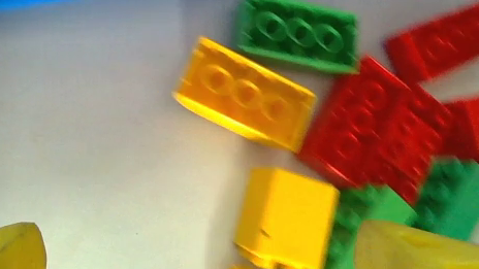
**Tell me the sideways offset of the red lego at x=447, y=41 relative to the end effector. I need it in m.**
Roughly 0.143 meters right.

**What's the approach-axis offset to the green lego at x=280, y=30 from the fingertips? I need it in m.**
0.131 meters more.

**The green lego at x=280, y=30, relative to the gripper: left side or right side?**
Confirmed: right.

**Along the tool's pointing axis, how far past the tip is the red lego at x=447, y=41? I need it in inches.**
Something like 5.9 inches.

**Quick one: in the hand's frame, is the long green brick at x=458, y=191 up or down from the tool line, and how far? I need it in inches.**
The gripper should go 2.4 inches down.

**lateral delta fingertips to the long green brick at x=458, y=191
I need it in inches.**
Looks like 5.2 inches right.

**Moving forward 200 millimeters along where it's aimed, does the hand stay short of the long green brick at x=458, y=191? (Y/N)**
N.

